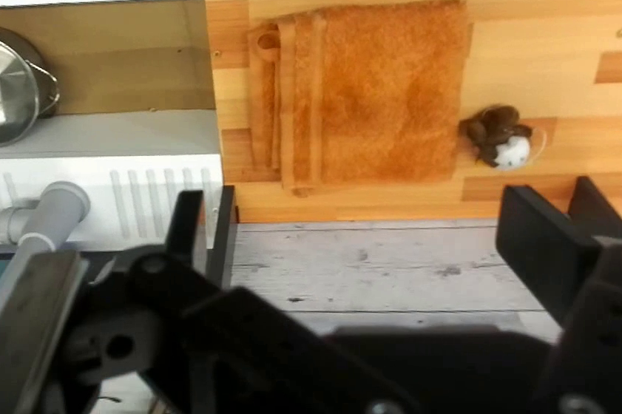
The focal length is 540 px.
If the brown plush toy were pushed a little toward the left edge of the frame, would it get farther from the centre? no
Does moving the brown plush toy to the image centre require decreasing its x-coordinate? yes
